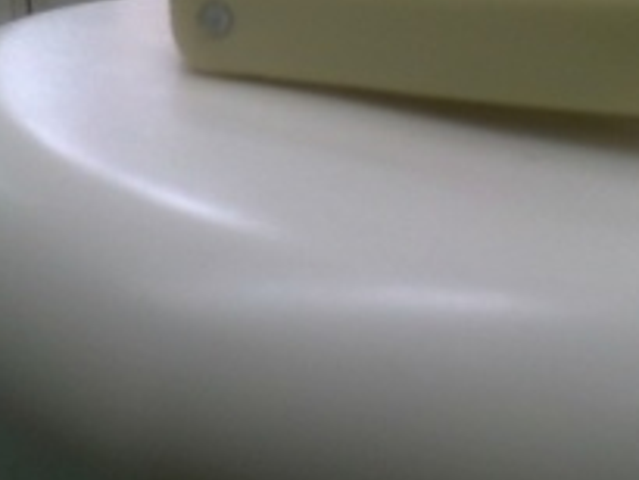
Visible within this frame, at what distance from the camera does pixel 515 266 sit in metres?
0.050

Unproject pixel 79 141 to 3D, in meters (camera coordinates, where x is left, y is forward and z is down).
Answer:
(0.021, 0.059, -0.009)

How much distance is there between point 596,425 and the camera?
0.146 ft

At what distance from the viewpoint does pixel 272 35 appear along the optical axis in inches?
2.67

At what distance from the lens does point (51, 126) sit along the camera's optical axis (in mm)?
61

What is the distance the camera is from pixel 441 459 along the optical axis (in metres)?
0.044

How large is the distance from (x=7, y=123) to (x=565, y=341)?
50 millimetres

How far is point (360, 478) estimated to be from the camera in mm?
44

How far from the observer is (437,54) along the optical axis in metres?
0.065

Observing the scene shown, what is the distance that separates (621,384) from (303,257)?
23 mm

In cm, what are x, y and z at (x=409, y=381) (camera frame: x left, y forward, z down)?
(-0.6, 4.5, 0.9)

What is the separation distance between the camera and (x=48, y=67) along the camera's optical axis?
0.235ft

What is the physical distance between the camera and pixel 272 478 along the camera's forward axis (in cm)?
4.4

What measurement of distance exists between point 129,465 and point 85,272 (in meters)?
0.014

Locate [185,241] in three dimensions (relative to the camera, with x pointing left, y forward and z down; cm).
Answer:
(1.0, 5.0, 0.0)

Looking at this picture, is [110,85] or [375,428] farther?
[110,85]

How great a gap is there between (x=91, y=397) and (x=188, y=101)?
34mm

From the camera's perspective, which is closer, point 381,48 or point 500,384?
point 500,384
